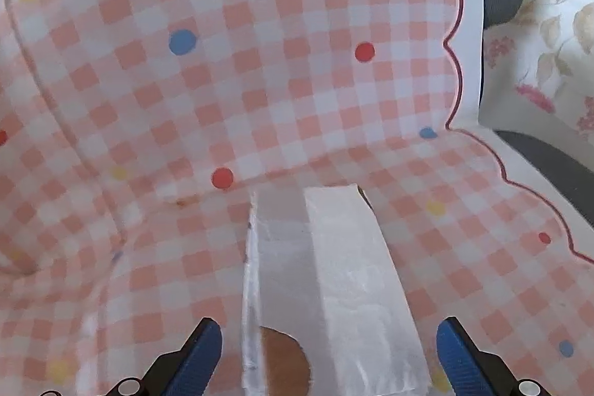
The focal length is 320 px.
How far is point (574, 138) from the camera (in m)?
0.357
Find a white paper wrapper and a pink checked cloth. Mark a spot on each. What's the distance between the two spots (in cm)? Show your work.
White paper wrapper: pixel (323, 282), depth ≈ 13.3 cm
Pink checked cloth: pixel (126, 59), depth ≈ 12.0 cm
Gap across the image ≈ 15.1 cm
Depth gap = 13.3 - 12.0 = 1.3 cm
Distance = √(gap across the image² + depth gap²) = √(15.1² + 1.3²) = 15.2 cm
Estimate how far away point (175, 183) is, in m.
0.188
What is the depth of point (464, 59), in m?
0.204
